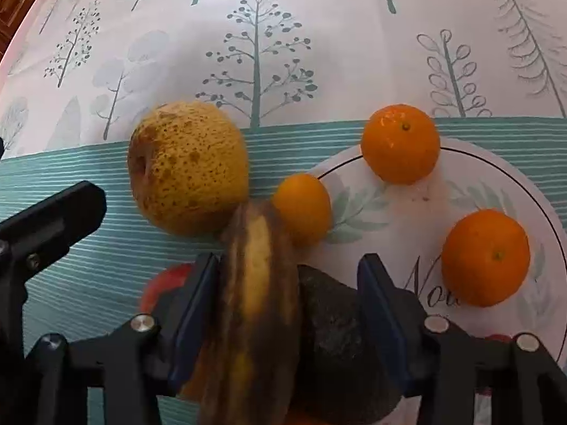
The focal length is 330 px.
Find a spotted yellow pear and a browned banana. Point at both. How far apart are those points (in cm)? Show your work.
Spotted yellow pear: pixel (187, 167), depth ≈ 14.0 cm
Browned banana: pixel (252, 320), depth ≈ 9.0 cm
Offset in the image plane ≈ 5.8 cm
Depth offset = 14.0 − 9.0 = 5.0 cm
Total distance = √(offset in the image plane² + depth offset²) = √(5.8² + 5.0²) = 7.7 cm
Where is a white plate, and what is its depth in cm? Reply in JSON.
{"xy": [549, 235], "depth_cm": 14.1}
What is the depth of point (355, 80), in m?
0.196
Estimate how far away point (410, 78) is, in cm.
18.8
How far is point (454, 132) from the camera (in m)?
0.172
